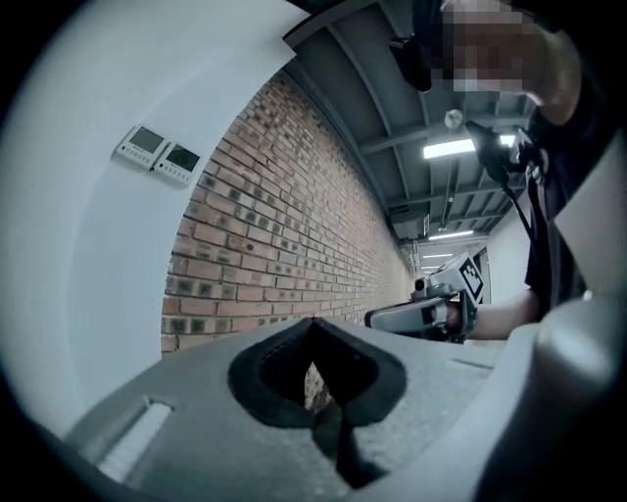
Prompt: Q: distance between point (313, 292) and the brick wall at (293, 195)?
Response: 56.4 centimeters

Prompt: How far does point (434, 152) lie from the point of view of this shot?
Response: 120.3 centimeters

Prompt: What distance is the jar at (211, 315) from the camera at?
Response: jar not found

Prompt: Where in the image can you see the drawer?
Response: no drawer in this image

